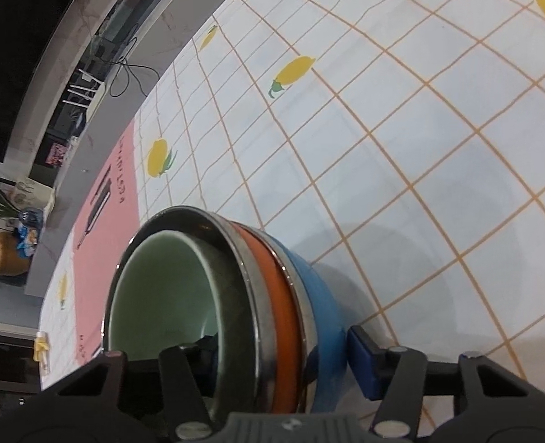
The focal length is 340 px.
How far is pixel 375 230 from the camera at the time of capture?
18.1 cm

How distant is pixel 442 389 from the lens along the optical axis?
3.18 inches

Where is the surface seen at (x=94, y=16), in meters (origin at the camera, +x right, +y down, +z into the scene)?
(-0.861, -1.005, 1.239)

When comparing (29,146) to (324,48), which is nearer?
(324,48)

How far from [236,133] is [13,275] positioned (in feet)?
8.333

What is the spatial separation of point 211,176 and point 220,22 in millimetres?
269

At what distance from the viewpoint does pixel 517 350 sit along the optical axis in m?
0.111

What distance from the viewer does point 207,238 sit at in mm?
124

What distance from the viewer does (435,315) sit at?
145 mm

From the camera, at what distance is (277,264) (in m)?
0.118

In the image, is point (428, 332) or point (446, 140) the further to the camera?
point (446, 140)

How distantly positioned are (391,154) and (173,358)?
0.160m

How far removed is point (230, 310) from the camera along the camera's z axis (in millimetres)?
101

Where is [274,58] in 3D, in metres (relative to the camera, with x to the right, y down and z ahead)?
(0.000, -0.157, 0.298)

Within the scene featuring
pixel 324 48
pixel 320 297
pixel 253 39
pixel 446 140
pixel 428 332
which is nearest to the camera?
pixel 320 297

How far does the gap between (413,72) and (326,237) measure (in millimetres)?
122

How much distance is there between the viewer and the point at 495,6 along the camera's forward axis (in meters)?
0.156

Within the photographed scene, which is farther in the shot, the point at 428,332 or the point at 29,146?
the point at 29,146

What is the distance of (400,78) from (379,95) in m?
0.019

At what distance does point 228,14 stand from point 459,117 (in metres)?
0.384

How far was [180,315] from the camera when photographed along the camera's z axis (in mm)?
166

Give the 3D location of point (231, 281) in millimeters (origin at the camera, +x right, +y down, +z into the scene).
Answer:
(-13, 19, 107)

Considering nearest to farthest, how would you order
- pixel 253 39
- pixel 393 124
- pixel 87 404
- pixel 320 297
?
pixel 87 404, pixel 320 297, pixel 393 124, pixel 253 39
